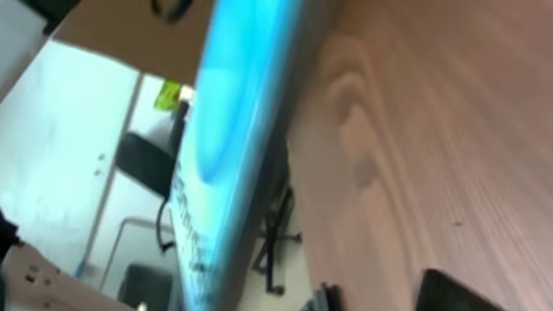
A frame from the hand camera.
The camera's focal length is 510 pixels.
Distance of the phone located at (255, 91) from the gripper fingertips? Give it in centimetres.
3.8

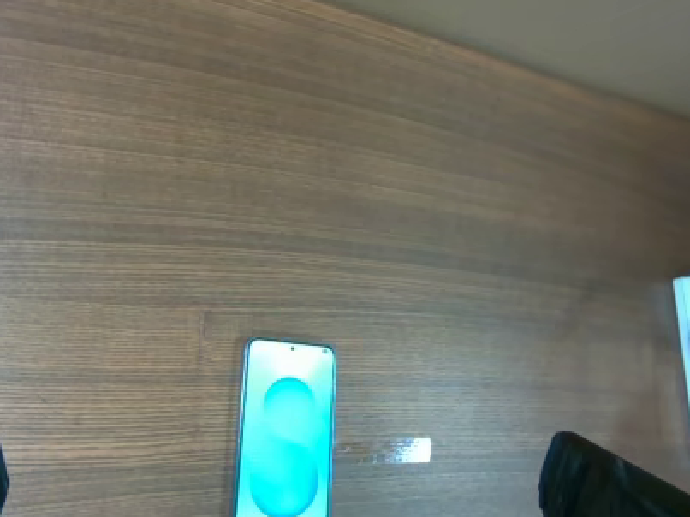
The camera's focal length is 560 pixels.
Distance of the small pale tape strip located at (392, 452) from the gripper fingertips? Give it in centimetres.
35.7

